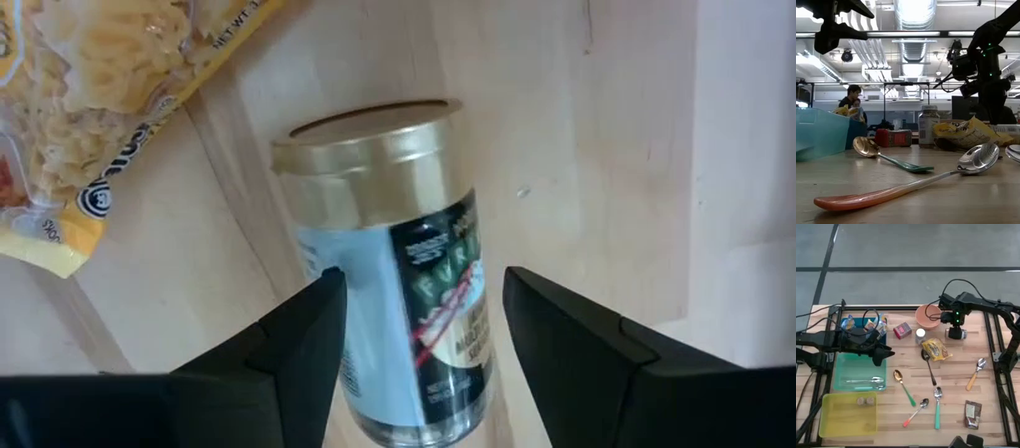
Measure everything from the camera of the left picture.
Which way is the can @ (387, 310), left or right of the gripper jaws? To grasp the can @ (387, 310), the jaws have to slide left.
